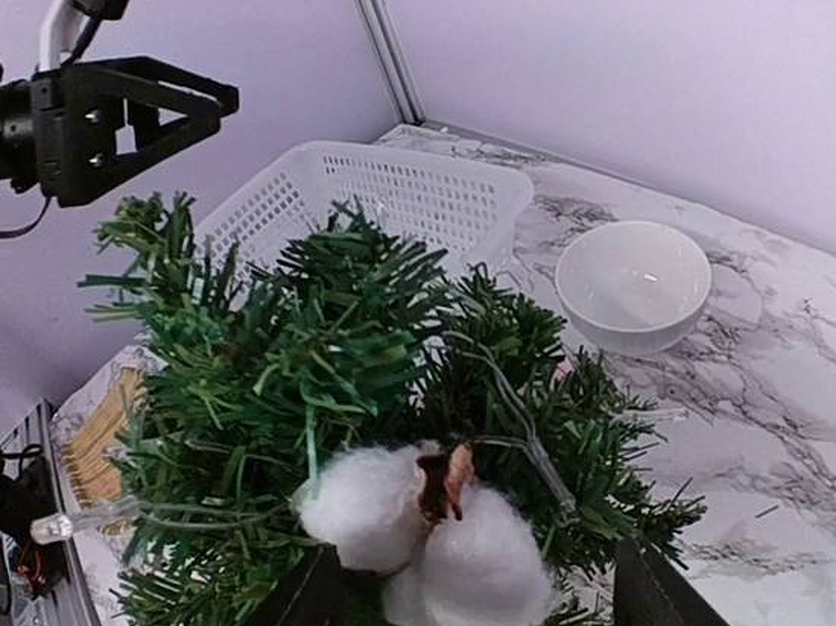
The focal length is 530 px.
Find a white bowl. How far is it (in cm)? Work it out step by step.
Location: (633, 281)
Opposite edges: (557, 289), (709, 289)
Size in pixels = 709 - 557 = 152 px
Actual size ≈ 11.4 cm
Depth = focal length · actual size / size in pixels = 530 · 11.4 / 152 = 39.8 cm
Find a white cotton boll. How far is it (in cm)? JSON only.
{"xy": [488, 590], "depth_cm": 9.2}
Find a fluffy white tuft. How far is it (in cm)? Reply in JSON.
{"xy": [403, 600], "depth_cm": 9.8}
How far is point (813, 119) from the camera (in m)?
0.359
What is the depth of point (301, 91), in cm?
69.3
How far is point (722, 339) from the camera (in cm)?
39.2
